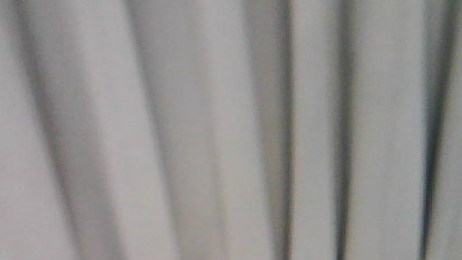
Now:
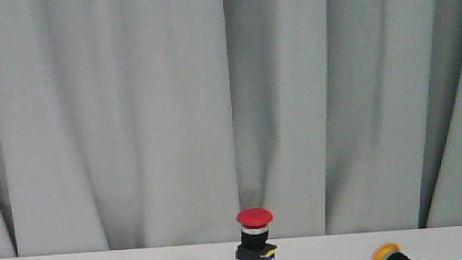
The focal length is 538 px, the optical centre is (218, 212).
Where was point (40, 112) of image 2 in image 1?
out of view
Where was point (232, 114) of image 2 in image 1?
[77, 240]
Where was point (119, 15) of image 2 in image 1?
out of view
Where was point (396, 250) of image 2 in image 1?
out of view
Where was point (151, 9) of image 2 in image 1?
out of view
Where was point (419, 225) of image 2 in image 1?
out of view
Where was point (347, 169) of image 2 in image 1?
out of view
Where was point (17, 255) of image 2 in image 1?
out of view
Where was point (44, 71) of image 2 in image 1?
out of view
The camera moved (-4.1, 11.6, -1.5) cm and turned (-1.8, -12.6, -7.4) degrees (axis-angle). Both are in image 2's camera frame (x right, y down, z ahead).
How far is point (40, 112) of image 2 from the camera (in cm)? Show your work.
In image 1: out of view, so can't triangulate
Depth by eye ≈ 60.0 cm
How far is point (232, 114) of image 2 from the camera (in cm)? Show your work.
In image 1: (77, 240)
Lens distortion: small
Corrected for the turn = (77, 240) rotated by (1.8, 12.6, 7.4) degrees = (197, 212)
Parallax in y = 212 - 114 = 98 px
Pixels from centre = 212 - 212 = 0 px
Depth = (focal length × move down - pixels from centre × move ahead) / parallax = (538 × 11.6 - 0 × (-1.5)) / 98 = (6240.8 - 0) / 98 = 6240.8 / 98 = 63.7 cm
